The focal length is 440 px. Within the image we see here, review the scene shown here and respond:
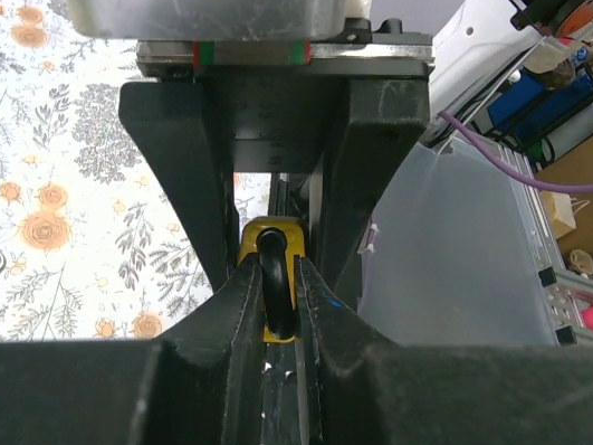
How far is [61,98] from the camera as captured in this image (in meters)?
0.511

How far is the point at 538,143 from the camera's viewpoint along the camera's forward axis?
2409 millimetres

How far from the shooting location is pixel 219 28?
69 mm

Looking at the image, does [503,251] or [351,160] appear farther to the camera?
[503,251]

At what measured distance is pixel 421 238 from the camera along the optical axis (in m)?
0.681

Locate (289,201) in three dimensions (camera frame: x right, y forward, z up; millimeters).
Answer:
(-9, 575, 27)

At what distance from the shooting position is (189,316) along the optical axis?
0.091 meters

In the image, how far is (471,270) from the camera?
0.700m

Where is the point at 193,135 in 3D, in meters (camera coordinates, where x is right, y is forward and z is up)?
(-0.027, 0.113, 0.023)

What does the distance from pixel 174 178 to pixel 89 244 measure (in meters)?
0.360

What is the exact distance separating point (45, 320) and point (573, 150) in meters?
2.433

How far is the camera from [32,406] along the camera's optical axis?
0.100 ft

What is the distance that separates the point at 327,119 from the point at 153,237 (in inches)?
15.12

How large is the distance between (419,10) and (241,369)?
2.348ft

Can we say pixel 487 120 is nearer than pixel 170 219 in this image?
No

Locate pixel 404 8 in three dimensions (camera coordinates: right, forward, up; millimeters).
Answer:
(166, 662, 327)

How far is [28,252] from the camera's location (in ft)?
1.349

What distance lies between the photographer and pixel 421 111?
0.109 m

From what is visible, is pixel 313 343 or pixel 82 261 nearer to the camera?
pixel 313 343

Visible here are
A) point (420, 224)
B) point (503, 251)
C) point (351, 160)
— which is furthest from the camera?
point (503, 251)

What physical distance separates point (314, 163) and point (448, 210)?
0.619 m

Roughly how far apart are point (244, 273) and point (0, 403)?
3.60 inches

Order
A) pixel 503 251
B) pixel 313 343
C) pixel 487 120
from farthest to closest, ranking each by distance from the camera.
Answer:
pixel 487 120
pixel 503 251
pixel 313 343
